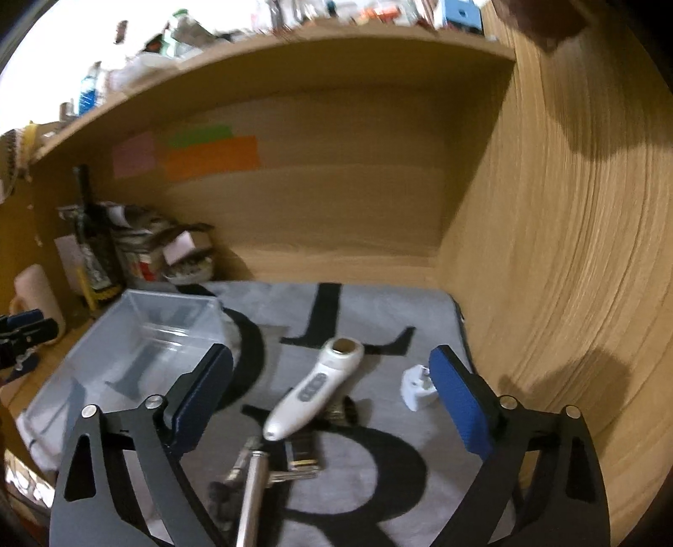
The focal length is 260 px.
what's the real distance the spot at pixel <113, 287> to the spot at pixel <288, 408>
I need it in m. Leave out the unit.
0.392
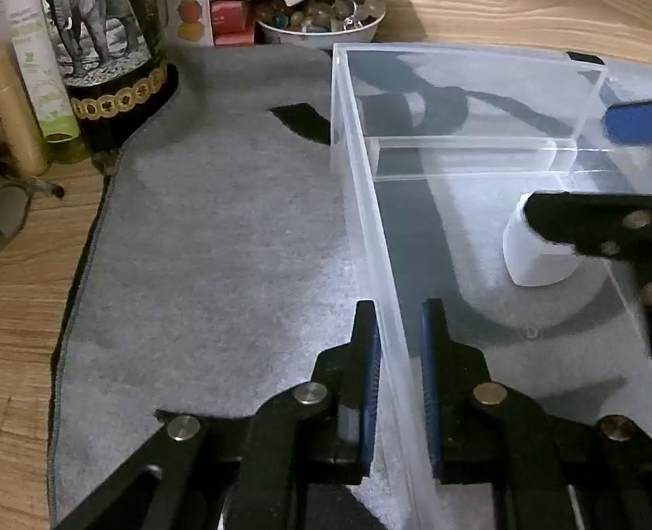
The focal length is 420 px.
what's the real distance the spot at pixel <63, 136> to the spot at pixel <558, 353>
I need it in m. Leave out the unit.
0.334
